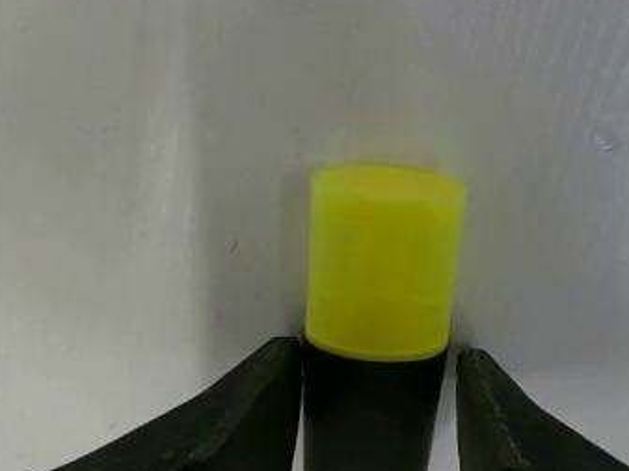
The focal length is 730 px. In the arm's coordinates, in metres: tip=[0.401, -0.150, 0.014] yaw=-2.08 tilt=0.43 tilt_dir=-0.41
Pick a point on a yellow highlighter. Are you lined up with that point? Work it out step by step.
Yellow highlighter: at (386, 224)
Where the gripper would land: (374, 360)
Gap right in the picture ~ 0.004 m
Gap up in the picture ~ 0.036 m
Picture right, in the arm's axes = (cos(yaw), sin(yaw)) = (cos(-2.08), sin(-2.08)) = (-0.487, -0.873)
Picture up, in the arm's axes = (-sin(yaw), cos(yaw)) = (0.873, -0.487)
Move = gap right * picture right + gap up * picture up = 0.004 * (-0.487, -0.873) + 0.036 * (0.873, -0.487) = (0.029, -0.021) m
Goal = tip + move = (0.401, -0.150) + (0.029, -0.021) = (0.430, -0.171) m
Distance to move = sqrt(0.029**2 + (-0.021)**2) = 0.036 m
Lined up (within 0.02 m)? 0.036 >= 0.02, so no
